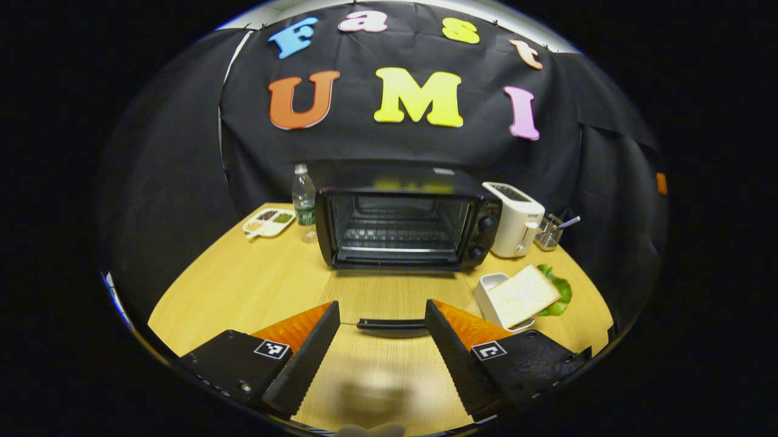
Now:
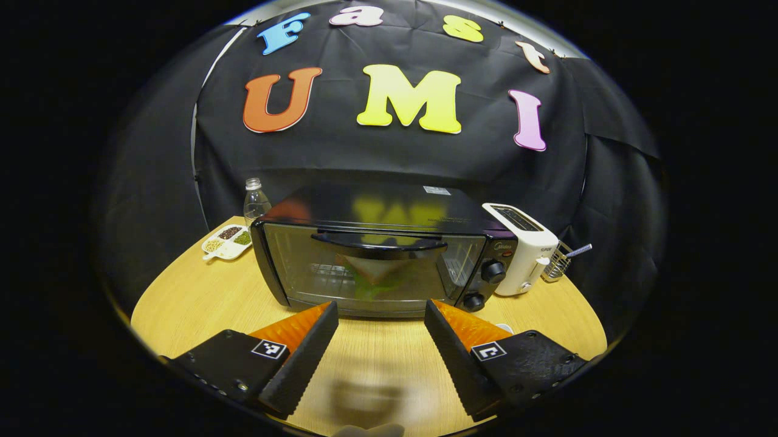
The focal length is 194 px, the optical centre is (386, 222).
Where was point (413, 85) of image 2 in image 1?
[420, 85]
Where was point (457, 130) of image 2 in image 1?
[459, 123]
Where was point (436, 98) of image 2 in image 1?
[441, 96]
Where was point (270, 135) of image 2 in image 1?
[296, 131]
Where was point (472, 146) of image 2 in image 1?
[474, 136]
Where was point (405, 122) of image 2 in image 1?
[415, 118]
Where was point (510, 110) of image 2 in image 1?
[506, 104]
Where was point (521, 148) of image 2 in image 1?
[517, 137]
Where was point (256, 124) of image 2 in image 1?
[283, 121]
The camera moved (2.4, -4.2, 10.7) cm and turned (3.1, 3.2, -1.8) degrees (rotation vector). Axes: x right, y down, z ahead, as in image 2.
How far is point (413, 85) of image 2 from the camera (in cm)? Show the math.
Same point in image 1: (420, 85)
Lens distortion: too large to triangulate
Depth by eye ≈ 45.4 cm
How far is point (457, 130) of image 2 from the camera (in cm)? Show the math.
Same point in image 1: (459, 123)
Lens distortion: too large to triangulate
Depth by eye ≈ 50.9 cm
